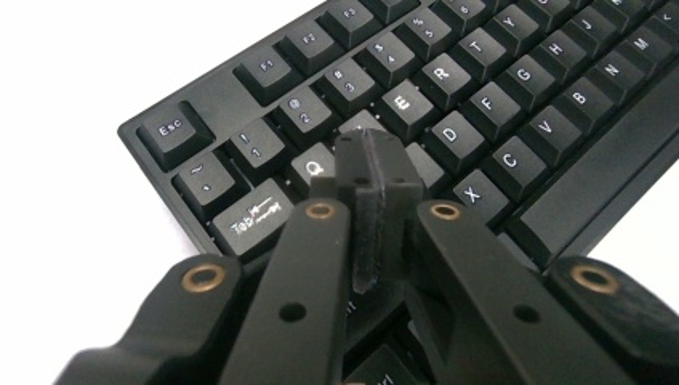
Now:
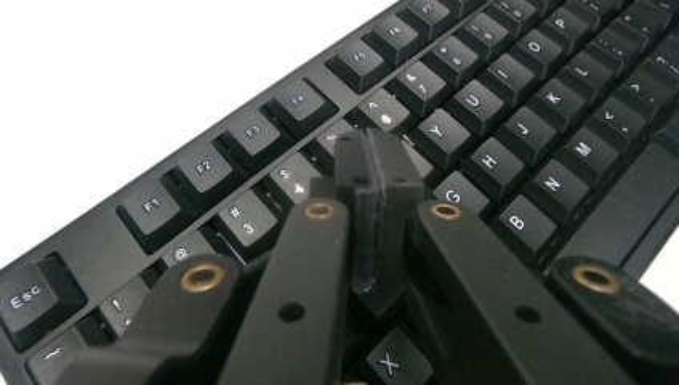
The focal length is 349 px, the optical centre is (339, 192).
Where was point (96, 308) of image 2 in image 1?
[224, 144]
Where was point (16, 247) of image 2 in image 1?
[138, 109]
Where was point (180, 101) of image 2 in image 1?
[268, 0]
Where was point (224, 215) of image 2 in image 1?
[330, 76]
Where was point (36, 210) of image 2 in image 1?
[151, 82]
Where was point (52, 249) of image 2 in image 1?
[183, 97]
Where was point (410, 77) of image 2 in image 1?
out of view
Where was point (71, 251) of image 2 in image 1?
[199, 99]
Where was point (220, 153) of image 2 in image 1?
[321, 29]
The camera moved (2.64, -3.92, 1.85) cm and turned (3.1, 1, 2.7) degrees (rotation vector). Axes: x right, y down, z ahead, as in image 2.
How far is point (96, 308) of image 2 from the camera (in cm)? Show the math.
In image 1: (224, 144)
Lens distortion: small
Corrected for the turn = (224, 144) rotated by (-3.1, -1, -2.7) degrees = (216, 168)
Disparity in y = 168 − 308 = -140 px
Pixels from centre = 168 − 192 = -24 px
Depth = (focal length × move down − pixels from centre × move ahead) ÷ disparity = (349 × (-3.92) − (-24) × 1.85) ÷ (-140) = (-1368.08 − (-44.4)) ÷ (-140) = -1323.68 ÷ (-140) = 9.5 cm
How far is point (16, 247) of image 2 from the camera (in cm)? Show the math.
In image 1: (138, 109)
Lens distortion: small
Corrected for the turn = (138, 109) rotated by (-3.1, -1, -2.7) degrees = (129, 138)
Disparity in x = 129 − 16 = 113 px
Pixels from centre = 129 − 339 = -210 px
Depth = (focal length × move right − pixels from centre × move ahead) ÷ disparity = (349 × 2.64 − (-210) × 1.85) ÷ 113 = (921.36 − (-388.5)) ÷ 113 = 1309.86 ÷ 113 = 11.6 cm
